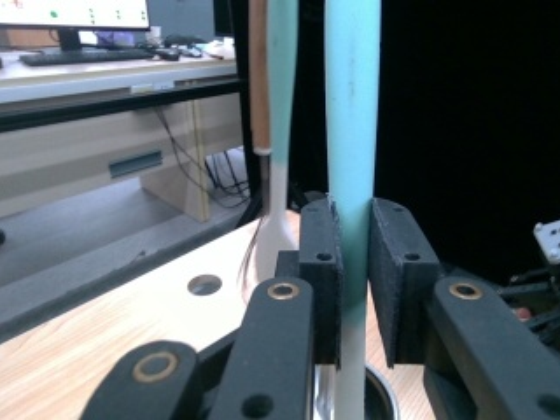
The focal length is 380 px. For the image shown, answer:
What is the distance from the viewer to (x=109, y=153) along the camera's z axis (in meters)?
1.438

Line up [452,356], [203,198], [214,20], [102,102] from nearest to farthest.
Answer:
[452,356], [102,102], [203,198], [214,20]

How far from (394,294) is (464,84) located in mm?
1081

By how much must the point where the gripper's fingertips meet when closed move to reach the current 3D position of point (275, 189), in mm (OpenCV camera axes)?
(-22, -19, 106)

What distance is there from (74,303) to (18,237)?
590 millimetres

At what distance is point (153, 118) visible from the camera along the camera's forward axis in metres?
1.497

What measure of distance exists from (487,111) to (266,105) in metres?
0.969

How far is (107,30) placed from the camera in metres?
1.601

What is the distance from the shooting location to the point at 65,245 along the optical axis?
1.677m

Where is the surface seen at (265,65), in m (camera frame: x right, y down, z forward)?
(-0.007, -0.073, 0.193)

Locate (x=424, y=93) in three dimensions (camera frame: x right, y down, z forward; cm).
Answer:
(42.4, -34.2, 107.8)

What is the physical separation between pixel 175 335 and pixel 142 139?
1175 mm

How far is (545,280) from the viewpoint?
0.348m

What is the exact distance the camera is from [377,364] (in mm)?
434

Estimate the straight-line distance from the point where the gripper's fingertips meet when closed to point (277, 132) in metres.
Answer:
0.103

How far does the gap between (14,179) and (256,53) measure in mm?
1352

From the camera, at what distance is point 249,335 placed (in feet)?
0.202

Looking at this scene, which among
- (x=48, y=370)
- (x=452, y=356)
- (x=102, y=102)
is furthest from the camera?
(x=102, y=102)

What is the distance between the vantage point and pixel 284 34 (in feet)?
0.582

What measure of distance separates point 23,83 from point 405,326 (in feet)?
4.595

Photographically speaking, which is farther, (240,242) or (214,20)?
(214,20)

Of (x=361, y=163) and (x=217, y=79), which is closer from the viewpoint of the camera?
(x=361, y=163)

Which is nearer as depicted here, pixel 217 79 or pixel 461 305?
pixel 461 305

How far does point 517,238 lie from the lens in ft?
3.362

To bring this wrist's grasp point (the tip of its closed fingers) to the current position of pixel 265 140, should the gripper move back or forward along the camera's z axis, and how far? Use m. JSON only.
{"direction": "forward", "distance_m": 0.095}

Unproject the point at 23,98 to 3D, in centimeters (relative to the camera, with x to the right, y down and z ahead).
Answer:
(-73.3, -32.0, 115.4)

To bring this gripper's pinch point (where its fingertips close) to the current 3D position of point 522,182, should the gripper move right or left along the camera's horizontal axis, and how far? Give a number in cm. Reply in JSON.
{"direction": "right", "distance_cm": 63.0}
